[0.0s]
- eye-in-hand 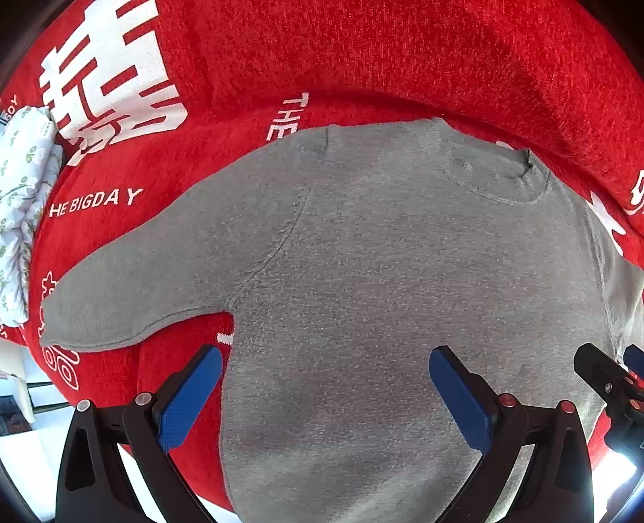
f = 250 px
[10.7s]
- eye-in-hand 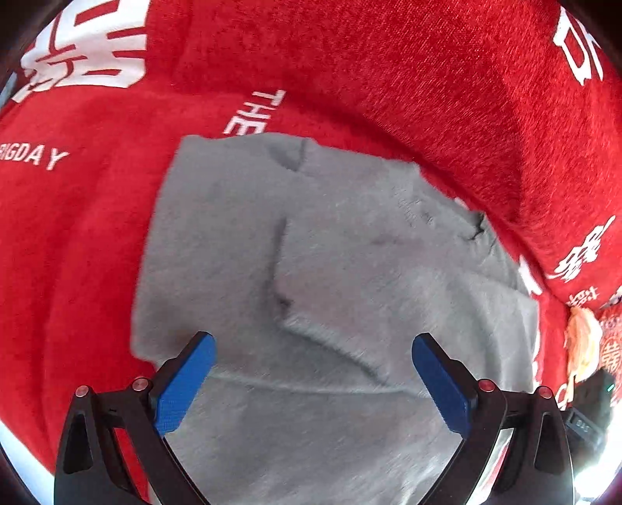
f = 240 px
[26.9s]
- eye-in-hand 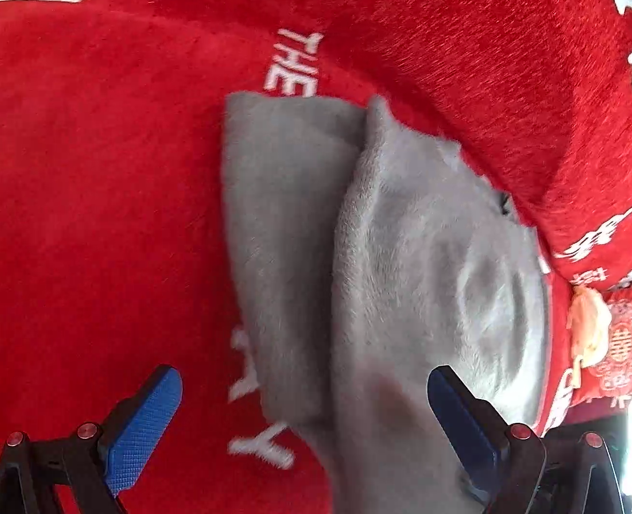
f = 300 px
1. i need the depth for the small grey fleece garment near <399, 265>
About 15.8cm
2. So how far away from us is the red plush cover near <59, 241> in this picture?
About 9.8cm
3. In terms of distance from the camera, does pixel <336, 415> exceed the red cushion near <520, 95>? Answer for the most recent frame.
No
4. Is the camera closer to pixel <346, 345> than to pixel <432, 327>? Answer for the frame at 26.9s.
Yes
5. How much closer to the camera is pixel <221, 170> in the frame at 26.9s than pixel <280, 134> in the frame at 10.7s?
3.7cm
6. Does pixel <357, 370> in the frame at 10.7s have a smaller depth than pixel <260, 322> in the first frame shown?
Yes
